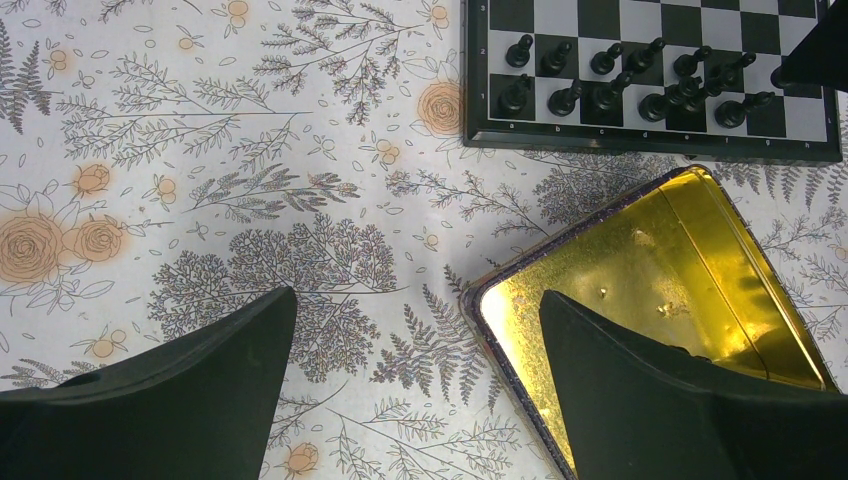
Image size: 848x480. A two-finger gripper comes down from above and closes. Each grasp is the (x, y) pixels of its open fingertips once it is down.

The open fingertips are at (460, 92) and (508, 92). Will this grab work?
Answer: No

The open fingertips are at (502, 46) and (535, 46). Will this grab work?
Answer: Yes

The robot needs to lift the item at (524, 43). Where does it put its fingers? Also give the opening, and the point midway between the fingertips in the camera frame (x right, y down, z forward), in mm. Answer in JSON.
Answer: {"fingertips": [[496, 49], [542, 53]], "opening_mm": 32, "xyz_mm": [63, -131, 290]}

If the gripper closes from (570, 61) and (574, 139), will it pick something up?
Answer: Yes

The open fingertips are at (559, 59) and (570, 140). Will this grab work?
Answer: Yes

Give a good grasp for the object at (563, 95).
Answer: [[564, 62], [566, 136]]

